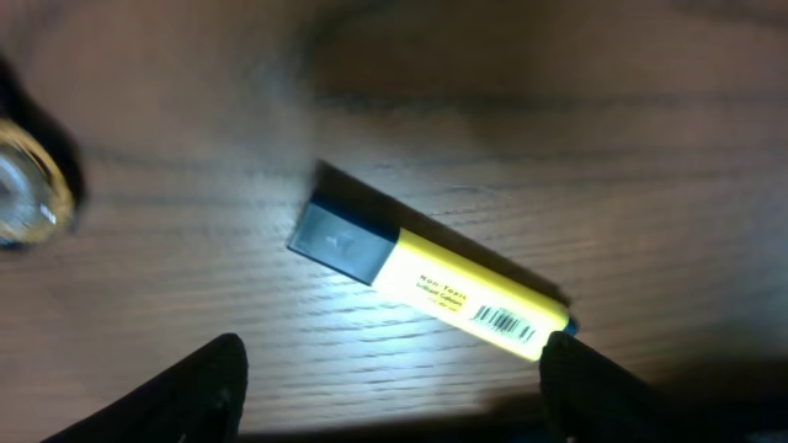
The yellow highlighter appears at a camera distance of 14.3 cm.
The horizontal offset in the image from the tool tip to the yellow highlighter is 0.9 cm right.
